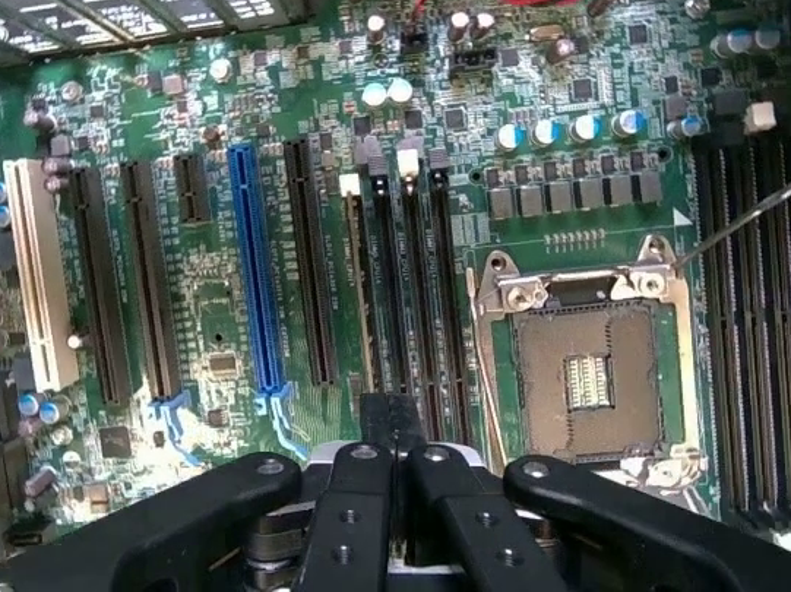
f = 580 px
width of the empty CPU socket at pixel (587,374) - 5 cm
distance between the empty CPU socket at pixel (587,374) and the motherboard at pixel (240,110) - 16 cm
